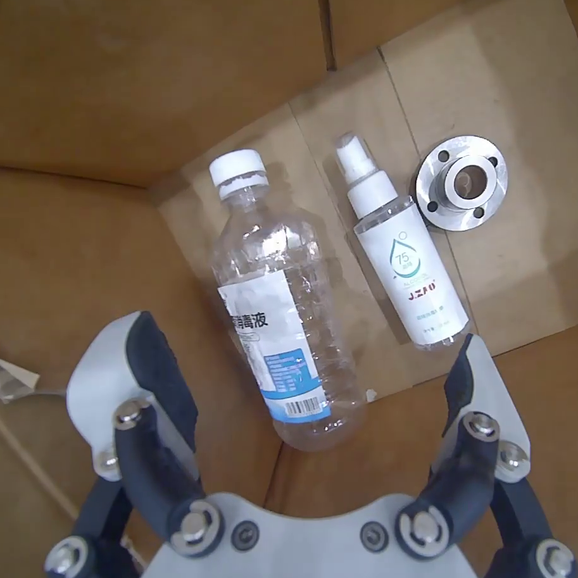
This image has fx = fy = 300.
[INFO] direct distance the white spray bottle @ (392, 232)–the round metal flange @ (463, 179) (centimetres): 6.1
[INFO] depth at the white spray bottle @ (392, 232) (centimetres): 17.6
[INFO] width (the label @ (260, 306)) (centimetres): 3.7
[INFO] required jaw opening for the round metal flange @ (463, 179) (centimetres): 5.7
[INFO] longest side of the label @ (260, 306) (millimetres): 89
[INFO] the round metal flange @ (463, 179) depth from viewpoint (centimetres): 18.5
